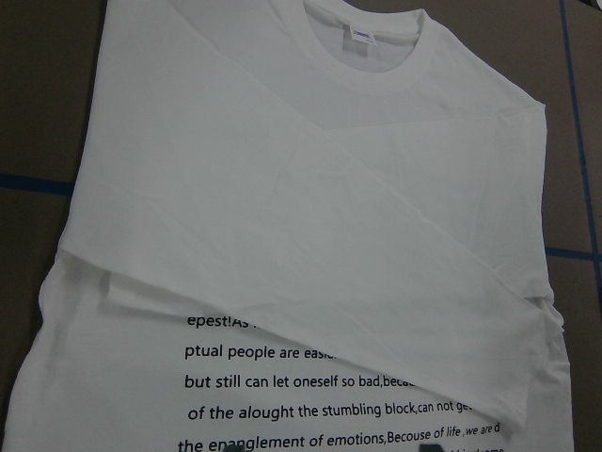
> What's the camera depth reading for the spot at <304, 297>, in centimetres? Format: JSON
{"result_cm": 37.4}
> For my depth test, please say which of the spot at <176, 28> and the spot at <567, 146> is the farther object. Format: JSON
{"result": "spot at <567, 146>"}
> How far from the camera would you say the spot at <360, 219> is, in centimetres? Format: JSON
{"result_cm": 41.5}
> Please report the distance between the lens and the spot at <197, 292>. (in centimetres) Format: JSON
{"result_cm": 33.9}
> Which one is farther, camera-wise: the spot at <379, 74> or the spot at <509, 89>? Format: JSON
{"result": "spot at <509, 89>"}
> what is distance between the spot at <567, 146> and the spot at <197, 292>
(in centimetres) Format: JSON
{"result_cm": 51.6}
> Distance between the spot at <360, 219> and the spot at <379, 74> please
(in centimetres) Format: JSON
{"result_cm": 16.6}
